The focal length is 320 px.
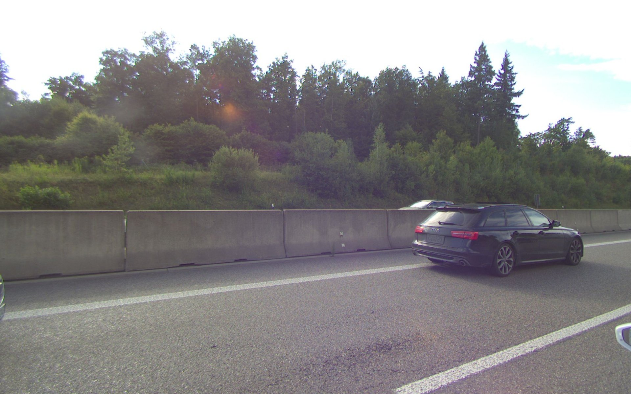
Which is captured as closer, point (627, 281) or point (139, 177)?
point (627, 281)

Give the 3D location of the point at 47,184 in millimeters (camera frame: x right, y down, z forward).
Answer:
(-19609, -1031, 23434)

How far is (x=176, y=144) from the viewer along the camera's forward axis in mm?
36663

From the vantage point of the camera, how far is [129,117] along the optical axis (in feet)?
194

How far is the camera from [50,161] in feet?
99.7

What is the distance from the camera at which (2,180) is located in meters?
22.7

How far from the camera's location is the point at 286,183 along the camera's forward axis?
3436cm

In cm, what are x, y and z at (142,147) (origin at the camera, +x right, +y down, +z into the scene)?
(-1912, -538, 3527)

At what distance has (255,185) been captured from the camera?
105 ft

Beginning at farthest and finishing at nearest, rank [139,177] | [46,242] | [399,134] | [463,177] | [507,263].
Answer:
[399,134]
[463,177]
[139,177]
[507,263]
[46,242]

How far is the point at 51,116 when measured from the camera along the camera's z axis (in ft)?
144

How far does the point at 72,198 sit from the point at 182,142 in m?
15.0

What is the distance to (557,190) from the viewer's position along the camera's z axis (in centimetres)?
5967

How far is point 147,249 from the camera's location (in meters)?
6.75

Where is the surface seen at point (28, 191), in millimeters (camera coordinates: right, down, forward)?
(-19075, -476, 21355)

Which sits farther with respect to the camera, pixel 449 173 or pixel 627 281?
pixel 449 173

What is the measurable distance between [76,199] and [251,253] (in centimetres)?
2199

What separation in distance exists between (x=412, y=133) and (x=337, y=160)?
36079 millimetres

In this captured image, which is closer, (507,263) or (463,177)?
(507,263)

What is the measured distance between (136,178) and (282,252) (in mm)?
24065

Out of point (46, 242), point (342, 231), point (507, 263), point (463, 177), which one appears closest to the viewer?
point (46, 242)

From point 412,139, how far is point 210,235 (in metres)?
52.1

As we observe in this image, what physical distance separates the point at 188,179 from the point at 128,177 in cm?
464
